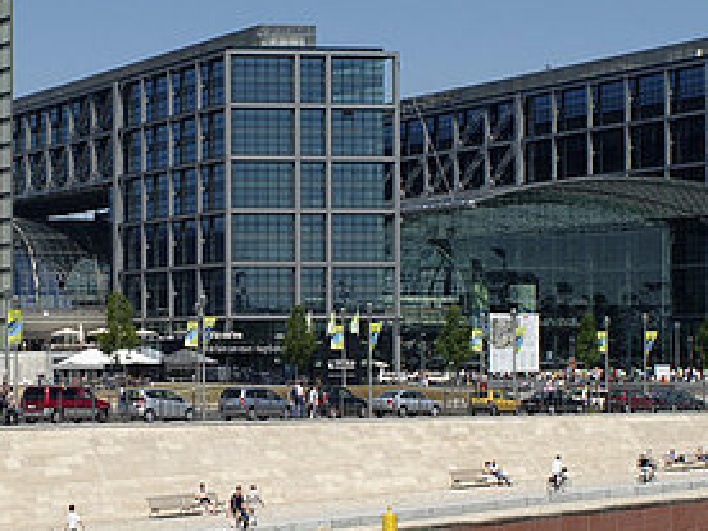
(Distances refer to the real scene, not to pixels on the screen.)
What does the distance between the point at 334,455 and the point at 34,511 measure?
15.8m

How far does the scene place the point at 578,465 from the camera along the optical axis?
76.5 meters

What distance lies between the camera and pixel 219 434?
6393cm

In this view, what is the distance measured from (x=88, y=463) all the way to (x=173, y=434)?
4.94m

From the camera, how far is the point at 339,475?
6578 centimetres

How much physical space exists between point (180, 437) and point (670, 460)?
26.8 meters

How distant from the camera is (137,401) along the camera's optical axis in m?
74.3

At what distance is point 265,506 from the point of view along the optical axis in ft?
200

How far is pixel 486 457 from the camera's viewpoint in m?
72.9

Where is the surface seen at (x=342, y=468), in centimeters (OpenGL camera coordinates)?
(-47, -840, -6624)

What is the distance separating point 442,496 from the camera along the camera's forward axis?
6471 cm

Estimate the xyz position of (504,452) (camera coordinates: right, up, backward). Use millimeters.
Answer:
(6862, -8592, -73692)

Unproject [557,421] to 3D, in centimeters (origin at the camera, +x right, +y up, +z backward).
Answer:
(985, -760, -7815)

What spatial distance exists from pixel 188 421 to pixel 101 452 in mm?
8232

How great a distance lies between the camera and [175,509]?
57.0 metres

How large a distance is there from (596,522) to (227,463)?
14.4 m

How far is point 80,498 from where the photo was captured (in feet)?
186

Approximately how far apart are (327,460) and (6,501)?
52.4ft
